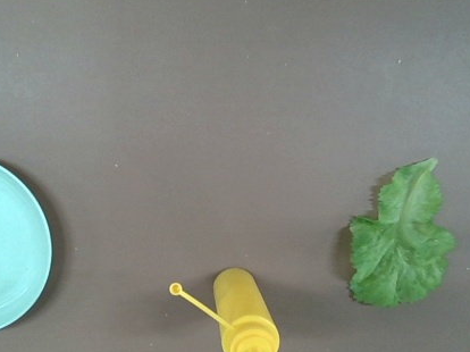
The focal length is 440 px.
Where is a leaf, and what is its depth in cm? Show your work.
Location: (400, 251)
Endpoints: (384, 186), (411, 301)
Apparent size = sqrt((411 - 384)^2 + (301 - 186)^2) = 118 px
Actual size ≈ 13.7 cm
Distance from the camera = focal length * actual size / apparent size = 440 * 13.7 / 118 = 51.1 cm
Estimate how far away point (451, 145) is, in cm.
47.0
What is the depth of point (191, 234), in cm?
48.3
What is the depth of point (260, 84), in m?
0.457
